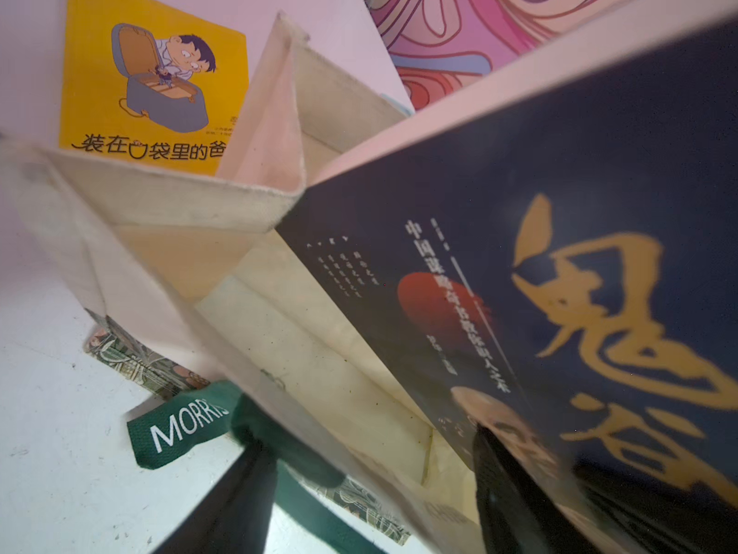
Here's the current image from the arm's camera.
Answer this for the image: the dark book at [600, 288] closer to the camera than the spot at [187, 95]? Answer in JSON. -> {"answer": true}
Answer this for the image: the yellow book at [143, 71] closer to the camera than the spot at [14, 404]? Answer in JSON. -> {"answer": false}
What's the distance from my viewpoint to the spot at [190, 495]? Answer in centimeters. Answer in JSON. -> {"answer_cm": 24.1}
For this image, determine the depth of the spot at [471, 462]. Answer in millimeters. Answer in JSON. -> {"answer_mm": 168}
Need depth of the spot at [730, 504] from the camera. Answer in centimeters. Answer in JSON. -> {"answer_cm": 6.5}
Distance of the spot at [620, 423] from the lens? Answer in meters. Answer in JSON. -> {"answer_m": 0.073}
